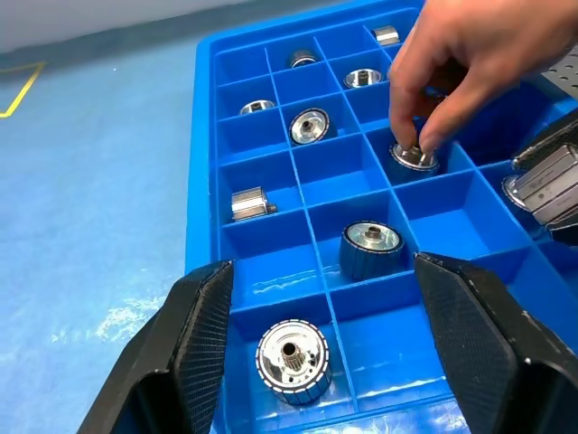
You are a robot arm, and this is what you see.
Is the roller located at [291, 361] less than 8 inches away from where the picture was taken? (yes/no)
yes
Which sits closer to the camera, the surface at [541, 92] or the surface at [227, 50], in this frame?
the surface at [541, 92]
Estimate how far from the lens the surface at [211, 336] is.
around 3.2 inches
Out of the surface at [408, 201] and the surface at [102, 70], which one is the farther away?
the surface at [102, 70]
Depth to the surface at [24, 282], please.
around 10.0 inches
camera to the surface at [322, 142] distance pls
around 9.7 inches
